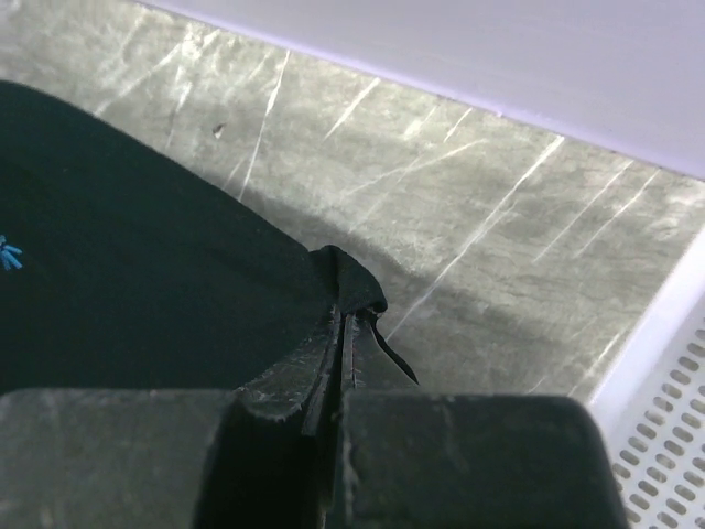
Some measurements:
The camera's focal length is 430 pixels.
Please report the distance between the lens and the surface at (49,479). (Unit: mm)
30 millimetres
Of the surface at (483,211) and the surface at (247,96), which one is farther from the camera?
the surface at (247,96)
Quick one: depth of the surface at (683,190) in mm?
273 millimetres
